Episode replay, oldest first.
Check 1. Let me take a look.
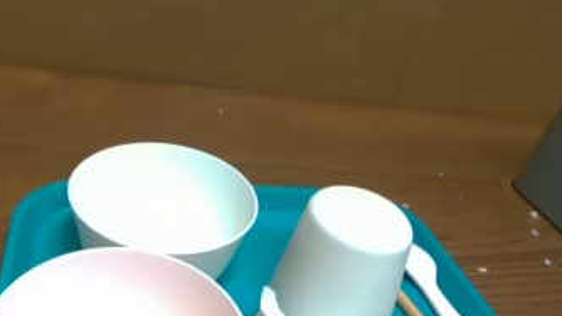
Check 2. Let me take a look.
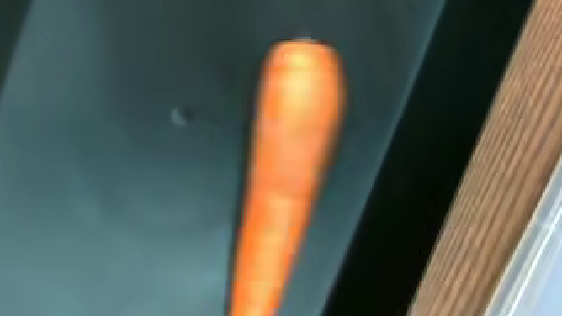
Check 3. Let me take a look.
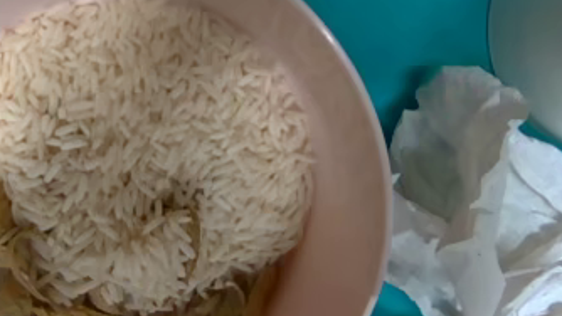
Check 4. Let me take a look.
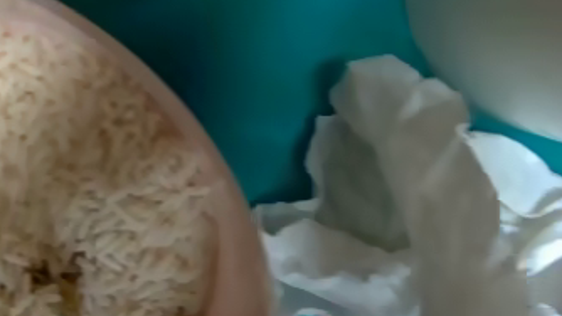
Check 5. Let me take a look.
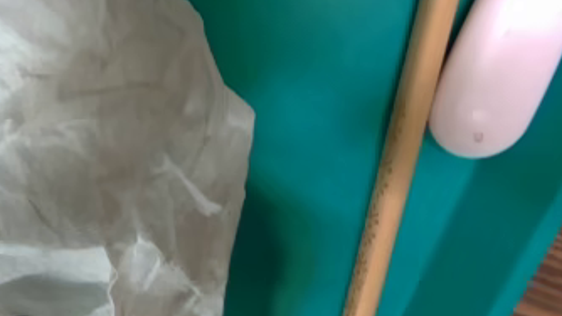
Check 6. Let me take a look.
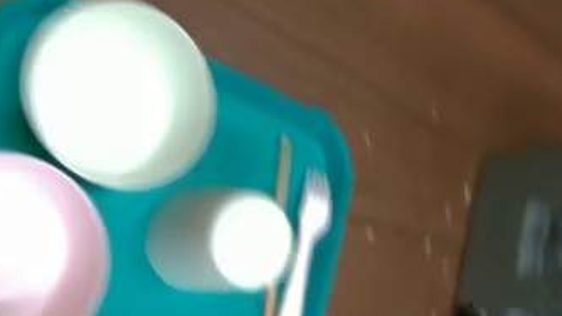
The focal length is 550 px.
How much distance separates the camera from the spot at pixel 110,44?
Roughly 0.351 m
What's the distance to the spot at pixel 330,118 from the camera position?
Roughly 0.478 m
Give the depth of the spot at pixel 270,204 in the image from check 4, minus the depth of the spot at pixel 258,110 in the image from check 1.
-0.469 m
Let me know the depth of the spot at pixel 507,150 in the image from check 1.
Roughly 0.655 m
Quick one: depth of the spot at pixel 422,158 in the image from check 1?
Roughly 0.583 m
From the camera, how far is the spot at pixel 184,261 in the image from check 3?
Roughly 0.128 m
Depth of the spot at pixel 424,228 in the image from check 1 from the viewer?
Roughly 0.433 m
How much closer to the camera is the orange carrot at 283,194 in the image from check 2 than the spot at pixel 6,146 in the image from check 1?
0.212 m
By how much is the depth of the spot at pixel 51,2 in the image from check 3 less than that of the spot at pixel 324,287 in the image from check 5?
0.025 m
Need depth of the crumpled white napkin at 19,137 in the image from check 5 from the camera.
Roughly 0.091 m
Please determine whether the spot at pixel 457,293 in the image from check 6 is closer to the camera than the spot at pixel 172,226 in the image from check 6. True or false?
False
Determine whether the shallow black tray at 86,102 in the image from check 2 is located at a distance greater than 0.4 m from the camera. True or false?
False
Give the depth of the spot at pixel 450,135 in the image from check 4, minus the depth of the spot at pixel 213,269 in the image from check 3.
-0.032 m
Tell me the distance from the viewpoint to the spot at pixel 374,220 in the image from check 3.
Roughly 0.112 m
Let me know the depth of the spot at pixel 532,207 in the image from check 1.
Roughly 0.547 m
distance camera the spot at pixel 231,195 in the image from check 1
Roughly 0.373 m
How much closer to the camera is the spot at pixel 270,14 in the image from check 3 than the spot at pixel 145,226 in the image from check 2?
0.100 m
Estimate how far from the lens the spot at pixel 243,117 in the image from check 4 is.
Roughly 0.122 m
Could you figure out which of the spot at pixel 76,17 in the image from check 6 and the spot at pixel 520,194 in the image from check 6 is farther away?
The spot at pixel 520,194 in the image from check 6
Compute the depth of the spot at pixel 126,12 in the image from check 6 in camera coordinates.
Roughly 0.340 m
